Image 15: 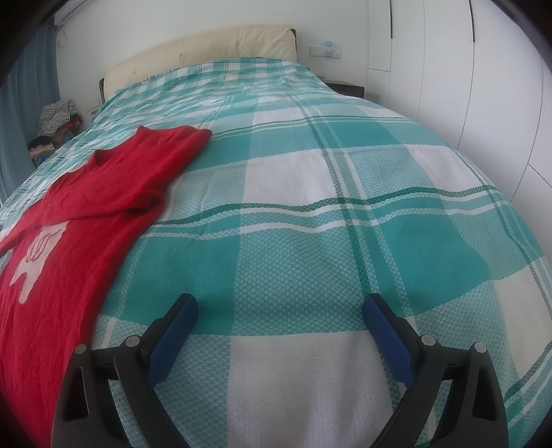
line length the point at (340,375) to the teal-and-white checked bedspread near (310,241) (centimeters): 8.1
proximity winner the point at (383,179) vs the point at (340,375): point at (340,375)
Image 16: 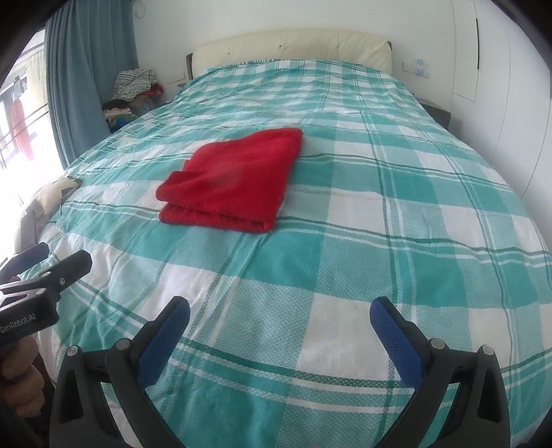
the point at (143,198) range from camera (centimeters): 34.1
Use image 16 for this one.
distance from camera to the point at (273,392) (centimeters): 12.7
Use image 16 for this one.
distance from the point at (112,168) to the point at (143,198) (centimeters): 33.0
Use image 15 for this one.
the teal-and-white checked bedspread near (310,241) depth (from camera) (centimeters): 13.2
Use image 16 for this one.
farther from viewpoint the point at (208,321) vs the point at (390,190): point at (390,190)
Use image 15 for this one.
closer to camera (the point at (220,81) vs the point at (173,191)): point at (173,191)
